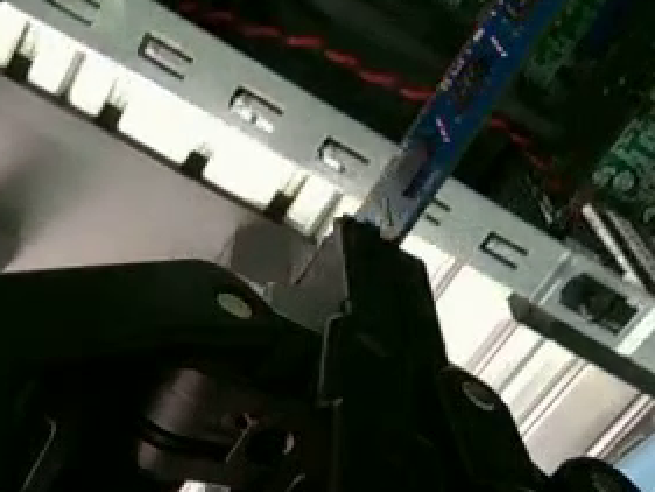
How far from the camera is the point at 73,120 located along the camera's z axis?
0.378 metres

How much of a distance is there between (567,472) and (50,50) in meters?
0.307

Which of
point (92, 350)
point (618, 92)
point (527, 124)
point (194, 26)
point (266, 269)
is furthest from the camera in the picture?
point (266, 269)

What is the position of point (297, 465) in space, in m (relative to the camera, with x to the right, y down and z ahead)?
(-0.003, 0.024, 0.098)

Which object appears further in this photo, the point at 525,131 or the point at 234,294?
the point at 525,131

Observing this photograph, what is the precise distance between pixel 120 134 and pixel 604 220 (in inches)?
7.70

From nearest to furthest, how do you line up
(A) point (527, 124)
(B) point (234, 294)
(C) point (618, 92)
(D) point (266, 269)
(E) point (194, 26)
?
(B) point (234, 294) → (E) point (194, 26) → (A) point (527, 124) → (C) point (618, 92) → (D) point (266, 269)

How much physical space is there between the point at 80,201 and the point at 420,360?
29.2cm

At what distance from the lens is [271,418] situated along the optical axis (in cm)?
11.0

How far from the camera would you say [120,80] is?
14.98 inches

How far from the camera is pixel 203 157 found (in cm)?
39.1

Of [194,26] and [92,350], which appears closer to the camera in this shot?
[92,350]

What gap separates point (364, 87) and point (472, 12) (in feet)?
0.490

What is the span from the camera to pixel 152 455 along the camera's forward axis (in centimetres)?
10.6

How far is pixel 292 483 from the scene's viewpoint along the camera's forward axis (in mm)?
97

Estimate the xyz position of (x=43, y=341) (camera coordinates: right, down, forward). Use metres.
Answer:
(-0.028, 0.010, 0.091)

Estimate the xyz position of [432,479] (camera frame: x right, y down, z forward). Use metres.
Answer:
(0.011, 0.024, 0.094)

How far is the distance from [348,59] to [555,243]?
6.4 centimetres

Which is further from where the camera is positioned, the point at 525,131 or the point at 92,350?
the point at 525,131

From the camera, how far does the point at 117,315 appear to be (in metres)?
0.100

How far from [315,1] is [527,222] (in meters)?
0.069

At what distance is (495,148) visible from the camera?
226mm

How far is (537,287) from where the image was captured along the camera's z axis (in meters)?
0.222
